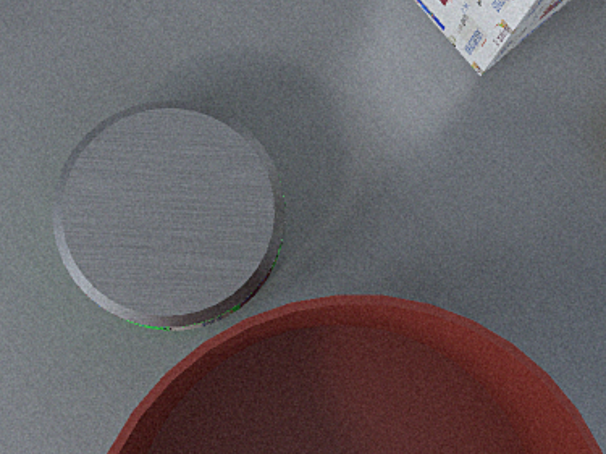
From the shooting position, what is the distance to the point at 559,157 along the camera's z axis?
465mm

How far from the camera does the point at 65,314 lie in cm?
45.0

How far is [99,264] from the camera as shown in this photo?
41.8 centimetres

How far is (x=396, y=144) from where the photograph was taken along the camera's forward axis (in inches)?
18.25

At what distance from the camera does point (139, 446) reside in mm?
402
